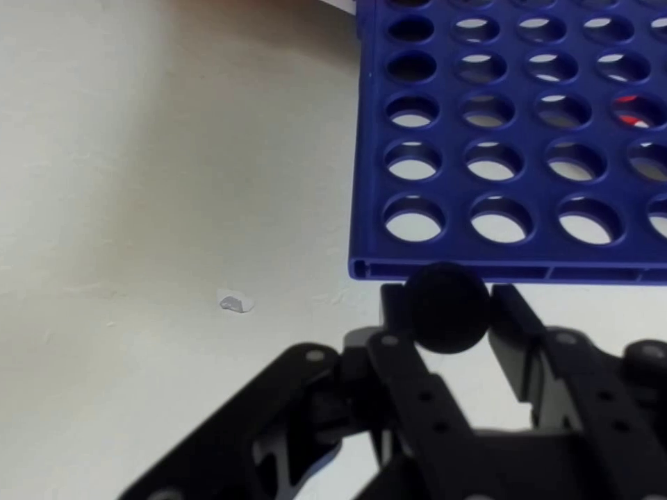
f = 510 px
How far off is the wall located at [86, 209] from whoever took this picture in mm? 275
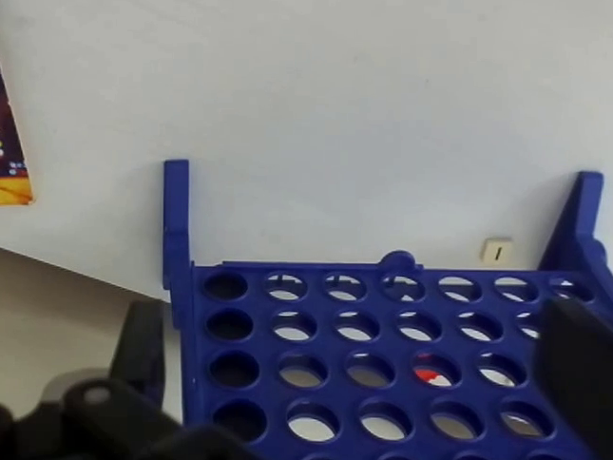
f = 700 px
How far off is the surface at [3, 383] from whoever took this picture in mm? 417
